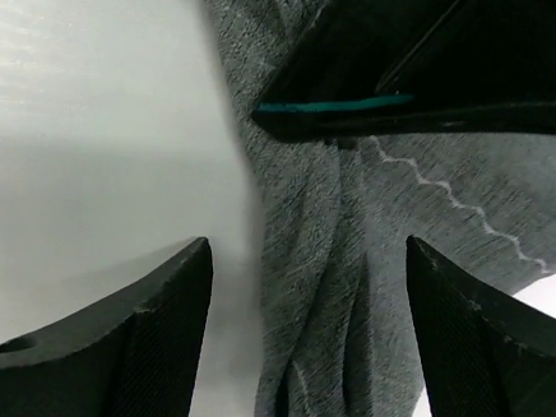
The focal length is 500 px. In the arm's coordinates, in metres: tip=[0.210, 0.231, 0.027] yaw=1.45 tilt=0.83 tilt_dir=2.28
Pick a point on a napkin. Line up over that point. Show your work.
Napkin: at (339, 290)
Where the gripper would land: (304, 245)
Gap right in the picture ≈ 0.008 m
Gap up in the picture ≈ -0.014 m
Picture right, in the arm's axes = (cos(yaw), sin(yaw)) = (cos(1.45), sin(1.45)) = (0.121, 0.993)
Picture up, in the arm's axes = (-sin(yaw), cos(yaw)) = (-0.993, 0.121)
Move = gap right × picture right + gap up × picture up = 0.008 × (0.121, 0.993) + (-0.014) × (-0.993, 0.121) = (0.015, 0.006) m
Goal = tip + move = (0.210, 0.231) + (0.015, 0.006) = (0.225, 0.237) m
Length of the move = √(0.015² + 0.006²) = 0.016 m
Lined up already (within 0.02 m)? 0.016 < 0.02, so yes
